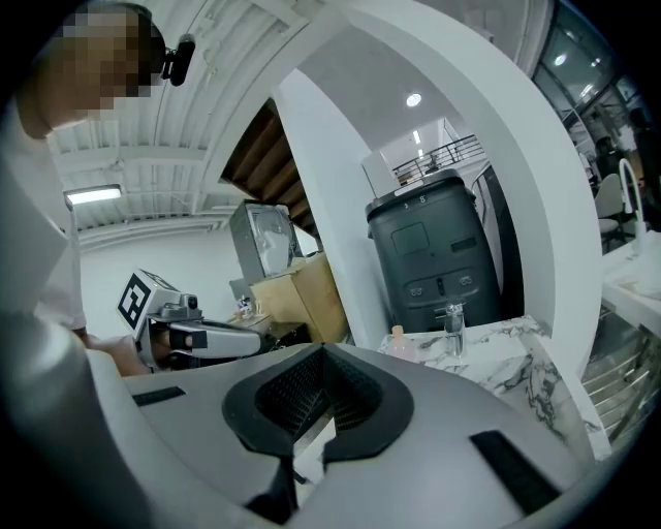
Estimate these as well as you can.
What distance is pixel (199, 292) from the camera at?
The camera is 2.3 m from pixel (199, 292).

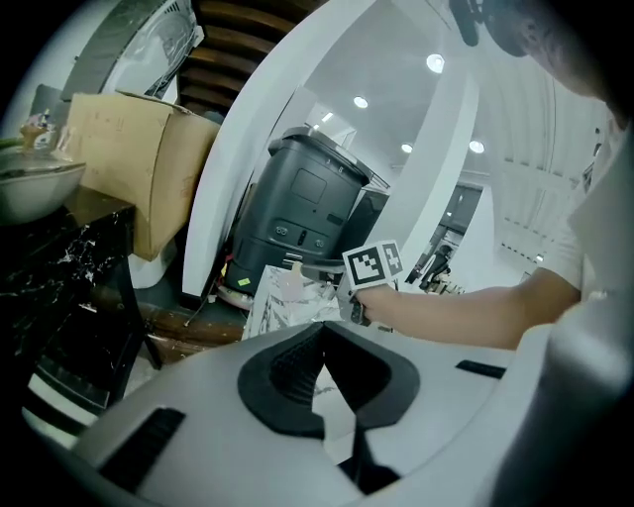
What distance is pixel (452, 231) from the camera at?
The camera is 4.5 m from pixel (452, 231).

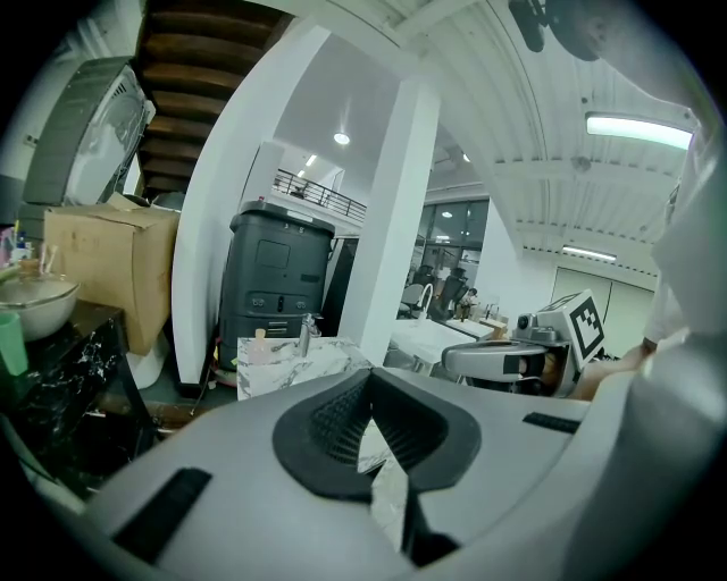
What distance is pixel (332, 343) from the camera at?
The camera is 0.7 m from pixel (332, 343).

